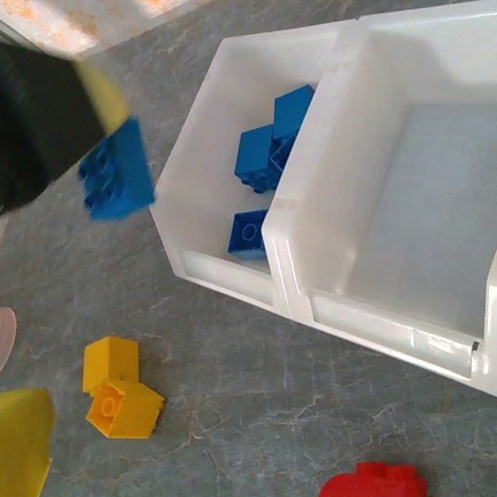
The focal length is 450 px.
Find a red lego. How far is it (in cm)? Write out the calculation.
Location: (382, 491)
Edges: (321, 491), (427, 491)
Size in pixels = 427 - 321 = 106 px
True size ≈ 5.3 cm
Depth = focal length · true size / size in pixels = 450 · 5.3 / 106 = 22.5 cm
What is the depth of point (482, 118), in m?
0.282
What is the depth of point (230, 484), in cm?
29.5
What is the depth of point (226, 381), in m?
0.326
